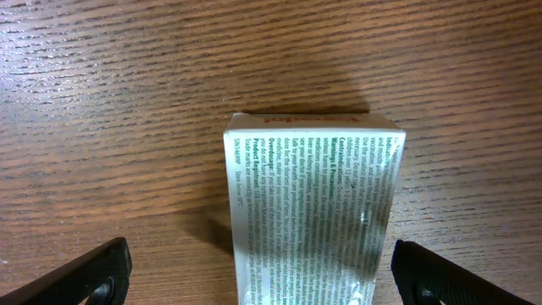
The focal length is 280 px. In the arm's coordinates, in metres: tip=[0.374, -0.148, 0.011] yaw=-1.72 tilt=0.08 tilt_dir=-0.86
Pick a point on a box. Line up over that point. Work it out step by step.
Box: at (313, 163)
Spot straight below the gripper: (267, 252)
Offset right in the picture ≈ 0.013 m
Offset up in the picture ≈ 0.035 m
Picture right, in the arm's axes = (cos(yaw), sin(yaw)) = (cos(-1.72), sin(-1.72)) = (-0.149, -0.989)
Picture up, in the arm's axes = (-sin(yaw), cos(yaw)) = (0.989, -0.149)
Move = offset right · picture right + offset up · picture up = 0.013 · (-0.149, -0.989) + 0.035 · (0.989, -0.149) = (0.033, -0.018) m
Goal = tip + move = (0.374, -0.148) + (0.033, -0.018) = (0.407, -0.166) m
Distance to move = √(0.033² + (-0.018)²) = 0.038 m
Lined up to begin with (within 0.02 m)? 0.038 ≥ 0.02, so no
